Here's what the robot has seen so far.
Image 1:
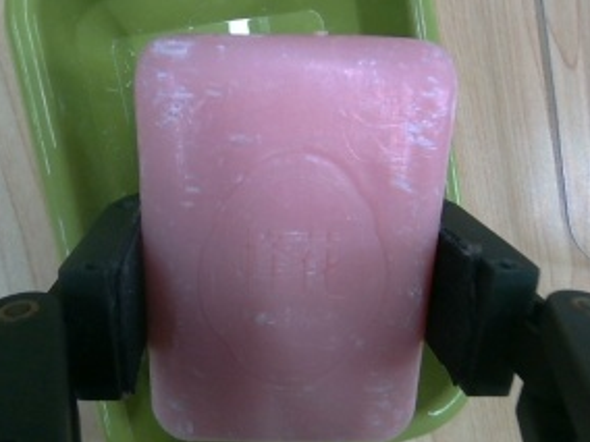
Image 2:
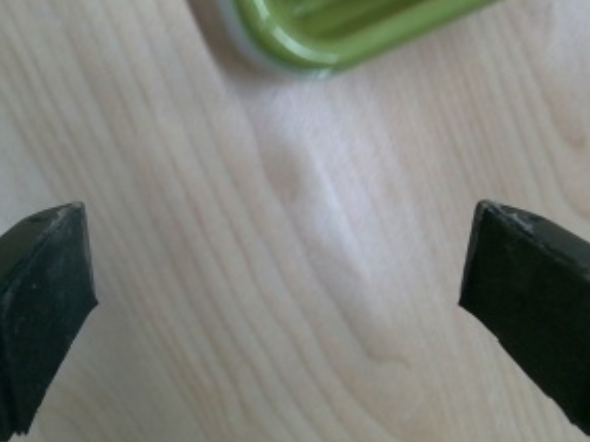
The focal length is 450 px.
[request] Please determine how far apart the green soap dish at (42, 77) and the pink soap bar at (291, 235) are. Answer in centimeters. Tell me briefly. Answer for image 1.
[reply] roughly 6.2 cm
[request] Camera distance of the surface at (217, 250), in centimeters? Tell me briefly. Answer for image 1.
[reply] Roughly 6.8 cm.
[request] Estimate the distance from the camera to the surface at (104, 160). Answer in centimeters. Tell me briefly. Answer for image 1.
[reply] The depth is 10.3 cm.
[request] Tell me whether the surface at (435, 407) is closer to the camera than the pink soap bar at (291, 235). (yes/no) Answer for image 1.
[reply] No
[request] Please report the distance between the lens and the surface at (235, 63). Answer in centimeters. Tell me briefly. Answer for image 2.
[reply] Around 14.1 cm.
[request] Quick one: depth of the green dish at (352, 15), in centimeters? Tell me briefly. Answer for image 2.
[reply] Its depth is about 12.0 cm.
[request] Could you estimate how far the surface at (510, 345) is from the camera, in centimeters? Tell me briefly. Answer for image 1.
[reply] I'd estimate 7.2 cm.
